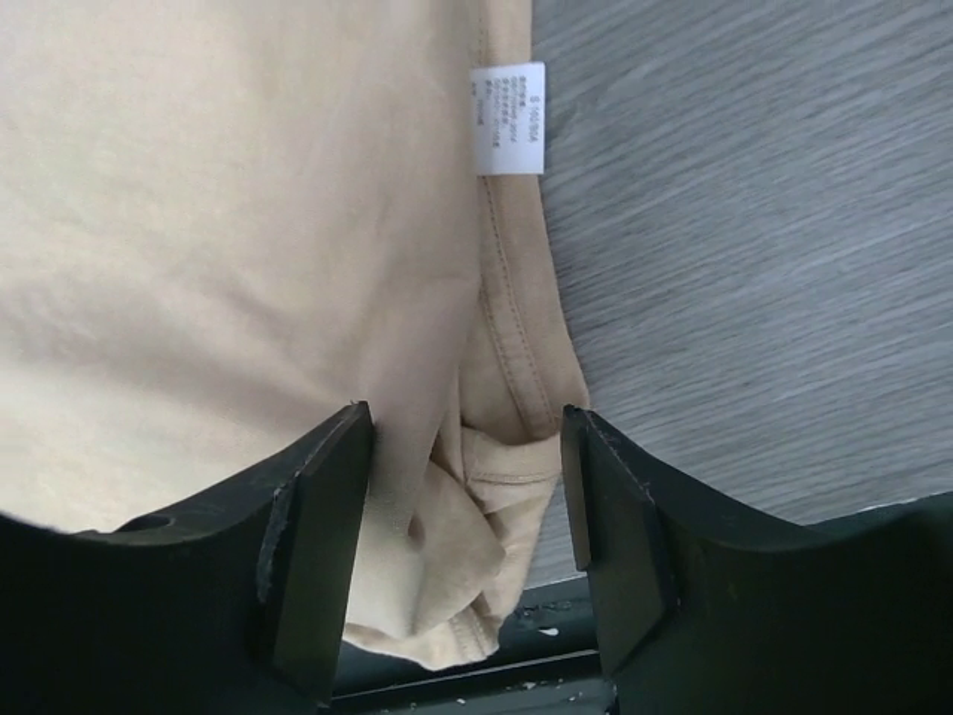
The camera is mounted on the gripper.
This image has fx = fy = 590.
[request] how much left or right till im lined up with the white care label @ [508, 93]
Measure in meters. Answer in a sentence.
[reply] To be in line with the white care label @ [508, 93], the fingertips should slide 0.011 meters right.
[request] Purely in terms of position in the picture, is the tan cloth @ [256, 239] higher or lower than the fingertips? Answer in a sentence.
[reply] In the picture, the tan cloth @ [256, 239] appears higher than the fingertips.
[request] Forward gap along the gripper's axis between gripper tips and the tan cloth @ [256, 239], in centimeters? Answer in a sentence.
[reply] Along where the gripper points, the separation between its tips and the tan cloth @ [256, 239] is 6.8 centimeters.
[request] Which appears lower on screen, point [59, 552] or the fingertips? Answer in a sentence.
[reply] In the picture, point [59, 552] appears lower than the fingertips.
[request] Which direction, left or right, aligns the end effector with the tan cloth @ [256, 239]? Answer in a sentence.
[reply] Relative to my fingers, the tan cloth @ [256, 239] is on my left.
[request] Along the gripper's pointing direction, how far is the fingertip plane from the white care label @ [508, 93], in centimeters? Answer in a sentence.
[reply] Measured along the approach axis, the fingertips are short of the white care label @ [508, 93] by 8.5 centimeters.
